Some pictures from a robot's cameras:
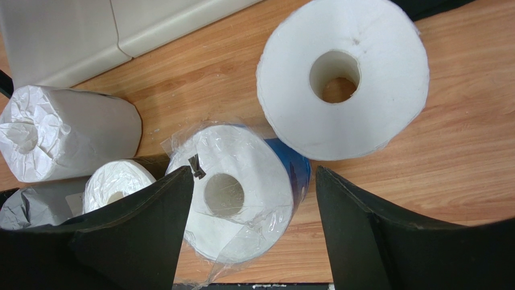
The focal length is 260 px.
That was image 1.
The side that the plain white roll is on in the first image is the right.
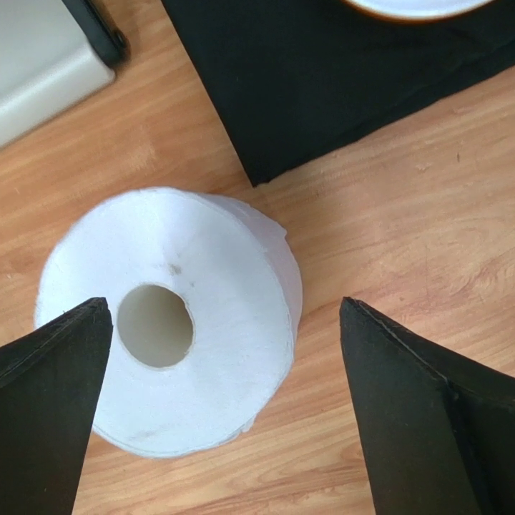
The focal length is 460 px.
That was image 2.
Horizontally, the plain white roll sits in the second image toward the left.
